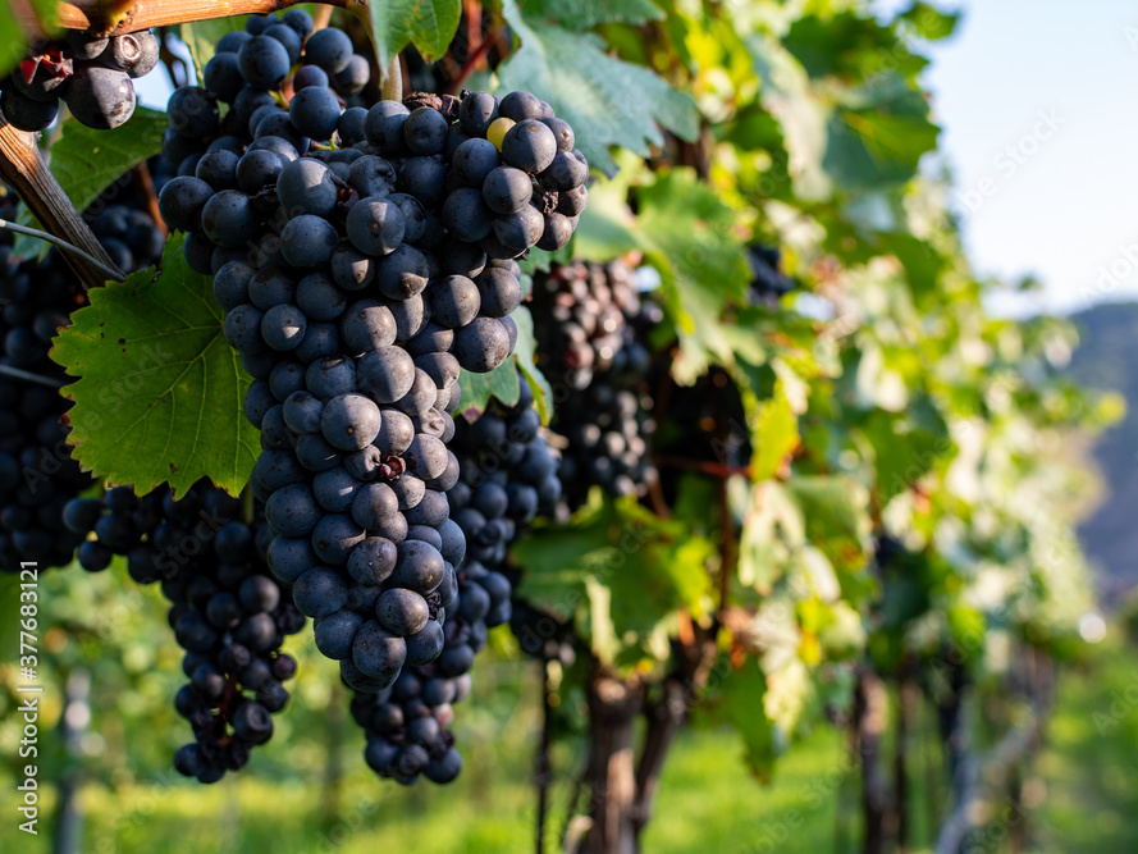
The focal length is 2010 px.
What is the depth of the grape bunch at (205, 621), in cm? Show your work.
Edges: (113, 486), (243, 766)
True size ≈ 10.3 cm
Size in pixels = sqrt((243 - 113)^2 + (766 - 486)^2) = 309 px
Distance = focal length * true size / size in pixels = 2010 * 10.3 / 309 = 67.0 cm
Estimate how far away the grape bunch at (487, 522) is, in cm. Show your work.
Edges: (528, 387), (388, 777)
True size ≈ 14.2 cm
Size in pixels = sqrt((528 - 388)^2 + (777 - 387)^2) = 414 px
Distance = focal length * true size / size in pixels = 2010 * 14.2 / 414 = 68.9 cm
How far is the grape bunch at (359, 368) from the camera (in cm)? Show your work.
Edges: (350, 42), (350, 686)
True size ≈ 17.8 cm
Size in pixels = 686 - 42 = 644 px
Distance = focal length * true size / size in pixels = 2010 * 17.8 / 644 = 55.6 cm
